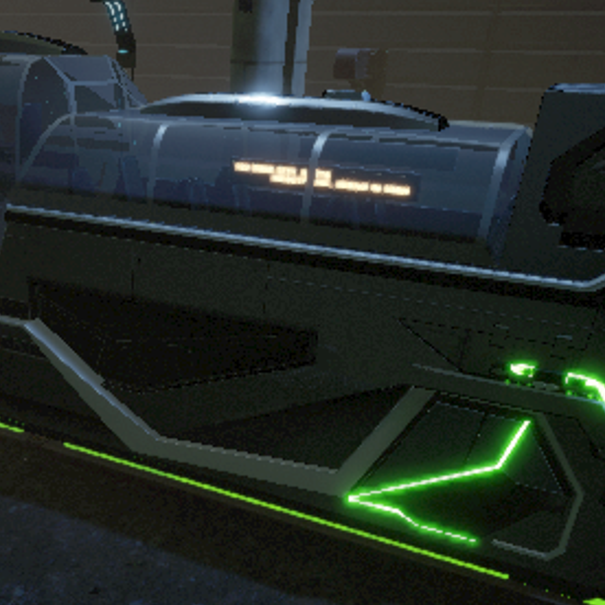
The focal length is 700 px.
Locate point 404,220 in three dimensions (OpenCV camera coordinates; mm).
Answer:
(1179, -920, 9577)

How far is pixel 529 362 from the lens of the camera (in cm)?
705

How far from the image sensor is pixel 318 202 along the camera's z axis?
9.85 meters

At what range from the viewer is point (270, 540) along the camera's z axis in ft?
31.3

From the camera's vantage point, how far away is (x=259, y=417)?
8.11m

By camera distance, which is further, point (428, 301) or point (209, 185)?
point (209, 185)

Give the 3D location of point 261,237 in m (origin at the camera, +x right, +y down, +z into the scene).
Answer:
(-0.47, -0.60, 7.49)

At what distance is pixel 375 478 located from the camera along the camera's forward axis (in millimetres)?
8201

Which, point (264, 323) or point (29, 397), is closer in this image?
point (264, 323)

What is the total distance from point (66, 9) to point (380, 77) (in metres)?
12.3

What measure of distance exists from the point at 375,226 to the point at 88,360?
3873mm

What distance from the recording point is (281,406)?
26.0 ft

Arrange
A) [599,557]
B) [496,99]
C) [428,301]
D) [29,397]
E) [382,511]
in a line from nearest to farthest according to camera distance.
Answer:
1. [428,301]
2. [599,557]
3. [382,511]
4. [29,397]
5. [496,99]

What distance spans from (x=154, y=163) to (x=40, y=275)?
209 centimetres

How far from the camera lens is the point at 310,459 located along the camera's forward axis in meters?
8.45

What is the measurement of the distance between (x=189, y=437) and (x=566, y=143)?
16.3 ft

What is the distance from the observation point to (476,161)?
2427 centimetres

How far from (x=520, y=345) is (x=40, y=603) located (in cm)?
609

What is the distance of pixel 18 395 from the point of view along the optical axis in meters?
9.35

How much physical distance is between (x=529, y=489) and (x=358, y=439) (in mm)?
1841

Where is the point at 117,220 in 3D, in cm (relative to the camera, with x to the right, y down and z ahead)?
(-211, -88, 793)

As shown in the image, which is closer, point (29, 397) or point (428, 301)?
point (428, 301)

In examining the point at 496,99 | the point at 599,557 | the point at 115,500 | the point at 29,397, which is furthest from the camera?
the point at 496,99
